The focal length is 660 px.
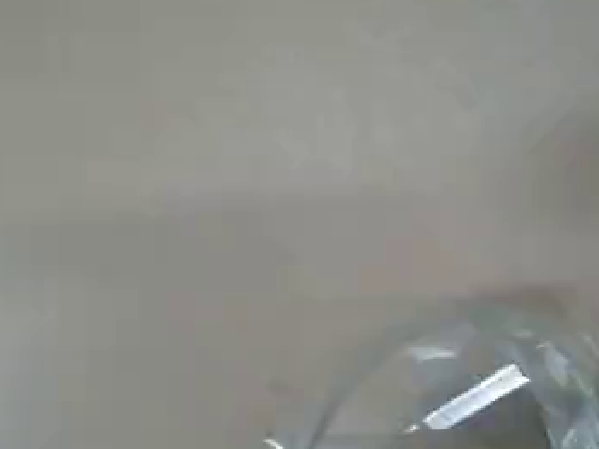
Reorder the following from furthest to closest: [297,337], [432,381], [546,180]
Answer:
[297,337] > [432,381] > [546,180]

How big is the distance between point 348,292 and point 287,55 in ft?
0.27

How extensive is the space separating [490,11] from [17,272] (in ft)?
0.72

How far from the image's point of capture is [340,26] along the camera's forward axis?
0.21m

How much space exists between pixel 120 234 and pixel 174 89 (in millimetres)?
62

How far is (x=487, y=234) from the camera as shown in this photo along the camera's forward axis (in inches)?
7.97

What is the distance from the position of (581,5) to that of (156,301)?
17.7 centimetres

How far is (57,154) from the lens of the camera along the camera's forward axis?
273 mm

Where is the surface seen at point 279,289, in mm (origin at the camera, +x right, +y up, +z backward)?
(-7, -23, -236)

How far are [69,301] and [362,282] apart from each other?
134 millimetres

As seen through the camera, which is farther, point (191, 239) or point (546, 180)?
point (191, 239)

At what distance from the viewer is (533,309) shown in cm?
19.9

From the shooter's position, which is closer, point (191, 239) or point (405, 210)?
point (405, 210)

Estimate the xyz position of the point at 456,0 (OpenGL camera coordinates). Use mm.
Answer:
(46, 64, -200)

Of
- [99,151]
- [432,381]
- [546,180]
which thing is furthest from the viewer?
[99,151]

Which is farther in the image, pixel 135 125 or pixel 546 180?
pixel 135 125

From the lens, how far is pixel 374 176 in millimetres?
216

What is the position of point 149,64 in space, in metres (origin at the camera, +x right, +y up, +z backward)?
(-0.054, 0.057, -0.248)

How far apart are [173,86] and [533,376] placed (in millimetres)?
158

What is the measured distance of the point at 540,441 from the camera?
202mm

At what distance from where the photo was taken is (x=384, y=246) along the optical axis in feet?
0.71

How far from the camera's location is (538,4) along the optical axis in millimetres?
190

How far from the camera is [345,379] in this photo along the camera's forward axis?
0.23 meters
